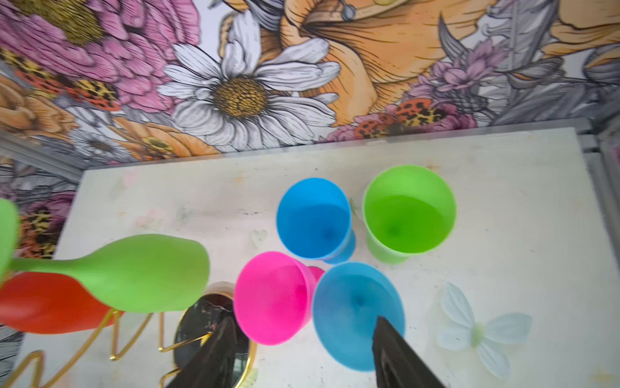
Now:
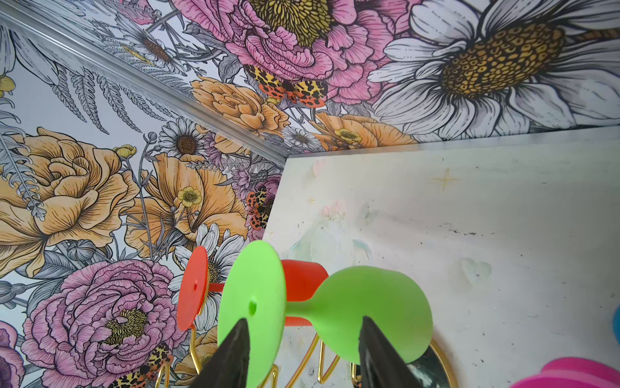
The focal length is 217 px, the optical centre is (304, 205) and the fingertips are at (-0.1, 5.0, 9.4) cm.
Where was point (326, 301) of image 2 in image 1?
[98, 259]
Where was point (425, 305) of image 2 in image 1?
[204, 256]
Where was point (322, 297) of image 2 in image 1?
[93, 256]
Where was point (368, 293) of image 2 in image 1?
[148, 250]
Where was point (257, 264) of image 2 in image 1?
out of view
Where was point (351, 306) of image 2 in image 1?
[127, 260]
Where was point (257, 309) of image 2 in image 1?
out of view
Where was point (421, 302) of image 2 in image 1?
[201, 254]
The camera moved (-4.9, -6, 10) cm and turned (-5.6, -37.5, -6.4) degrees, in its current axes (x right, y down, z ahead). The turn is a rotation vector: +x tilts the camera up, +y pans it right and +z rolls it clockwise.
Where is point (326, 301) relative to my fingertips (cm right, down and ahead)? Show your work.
In image 1: (98, 259)
Lens distortion: small
Without the rotation = (98, 259) rotated by (5.6, 37.5, 6.4) degrees = (280, 215)
Disparity in y = 215 - 301 = -86 px
Pixels from centre = 215 - 205 = 10 px
Depth = (focal length × move down - pixels from centre × move ahead) / disparity = (217 × (-6) - 10 × 10) / (-86) = (-1302 - 100) / (-86) = -1402 / (-86) = 16.3 cm
Right of the camera ≈ 1.7 cm
Down from the camera ≈ 6.8 cm
From the fingertips = (right, down, depth) - fingertips = (1.7, 6.8, 16.3) - (-0.1, 5.0, 9.4) = (1.8, 1.8, 6.9) cm
Between the fingers? no
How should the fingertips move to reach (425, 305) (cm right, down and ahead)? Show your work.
In image 1: (204, 256)
Lens distortion: small
Without the rotation = (204, 256) rotated by (5.6, 37.5, 6.4) degrees = (350, 228)
Disparity in y = 228 - 305 = -77 px
Pixels from centre = 228 - 205 = 23 px
Depth = (focal length × move down - pixels from centre × move ahead) / disparity = (217 × (-6) - 23 × 10) / (-77) = (-1302 - 230) / (-77) = -1532 / (-77) = 19.9 cm
Right of the camera ≈ 11.2 cm
Down from the camera ≈ 8.6 cm
From the fingertips = (right, down, depth) - fingertips = (11.2, 8.6, 19.9) - (-0.1, 5.0, 9.4) = (11.3, 3.6, 10.5) cm
Between the fingers? no
